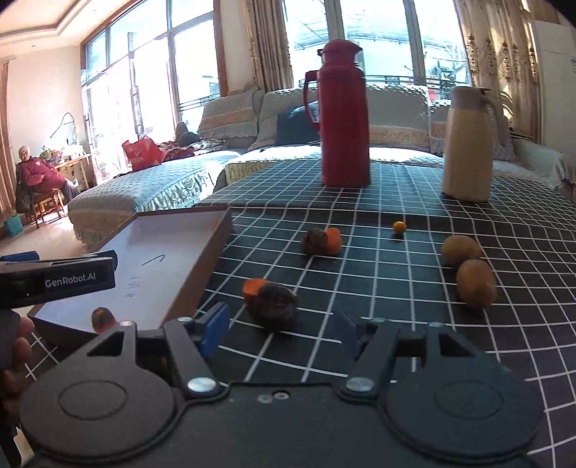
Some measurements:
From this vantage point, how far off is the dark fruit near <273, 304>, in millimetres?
255 millimetres
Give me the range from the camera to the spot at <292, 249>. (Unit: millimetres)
401 millimetres
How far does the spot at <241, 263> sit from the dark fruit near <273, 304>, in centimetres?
13.4 centimetres
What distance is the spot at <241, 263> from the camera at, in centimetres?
37.5 centimetres
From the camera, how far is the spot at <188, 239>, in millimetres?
443 millimetres
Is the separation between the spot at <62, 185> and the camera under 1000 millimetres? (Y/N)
N
